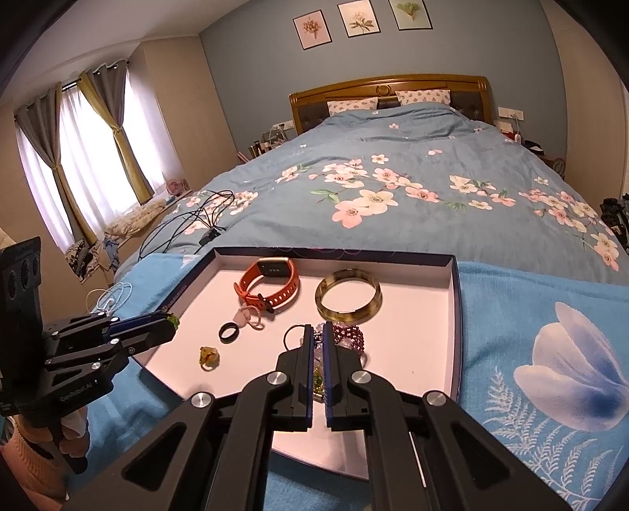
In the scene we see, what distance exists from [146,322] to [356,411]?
171 millimetres

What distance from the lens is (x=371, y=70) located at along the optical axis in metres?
1.505

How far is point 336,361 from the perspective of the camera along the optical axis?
89 millimetres

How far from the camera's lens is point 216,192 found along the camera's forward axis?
104.9cm

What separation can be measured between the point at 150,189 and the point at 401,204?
2550mm

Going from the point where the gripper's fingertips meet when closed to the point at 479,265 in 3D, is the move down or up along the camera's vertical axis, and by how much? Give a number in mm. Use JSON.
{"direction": "up", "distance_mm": 43}

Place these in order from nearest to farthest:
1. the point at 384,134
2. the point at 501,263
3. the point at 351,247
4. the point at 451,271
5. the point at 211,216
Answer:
1. the point at 451,271
2. the point at 501,263
3. the point at 351,247
4. the point at 211,216
5. the point at 384,134

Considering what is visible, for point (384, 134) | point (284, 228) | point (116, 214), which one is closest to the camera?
point (284, 228)

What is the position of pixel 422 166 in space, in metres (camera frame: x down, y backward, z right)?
(-0.355, -0.702, 0.359)

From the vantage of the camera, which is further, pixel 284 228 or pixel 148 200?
pixel 148 200

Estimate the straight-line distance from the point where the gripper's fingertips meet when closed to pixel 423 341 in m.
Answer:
0.096

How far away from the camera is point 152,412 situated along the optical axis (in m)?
0.165

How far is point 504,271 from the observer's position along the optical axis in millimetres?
187

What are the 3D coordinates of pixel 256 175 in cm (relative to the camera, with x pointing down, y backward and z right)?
(-46.4, -106.5, -28.3)

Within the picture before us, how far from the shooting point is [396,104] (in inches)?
59.62

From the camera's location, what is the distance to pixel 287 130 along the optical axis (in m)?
2.209

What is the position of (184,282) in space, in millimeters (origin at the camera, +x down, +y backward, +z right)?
(13, -276, -167)

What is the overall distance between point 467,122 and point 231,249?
1.730 m

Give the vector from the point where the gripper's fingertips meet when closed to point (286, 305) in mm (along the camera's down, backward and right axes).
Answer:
(-3, -111, -31)

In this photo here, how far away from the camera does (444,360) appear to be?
0.154m

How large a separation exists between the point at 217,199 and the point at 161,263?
658 millimetres

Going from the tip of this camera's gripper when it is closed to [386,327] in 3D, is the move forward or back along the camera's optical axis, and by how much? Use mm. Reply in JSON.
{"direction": "forward", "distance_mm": 64}

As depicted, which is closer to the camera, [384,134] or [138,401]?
[138,401]

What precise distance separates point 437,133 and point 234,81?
2.272 m

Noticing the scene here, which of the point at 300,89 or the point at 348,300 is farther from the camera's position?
the point at 300,89

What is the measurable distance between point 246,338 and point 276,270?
8.5cm

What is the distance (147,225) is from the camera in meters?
1.786
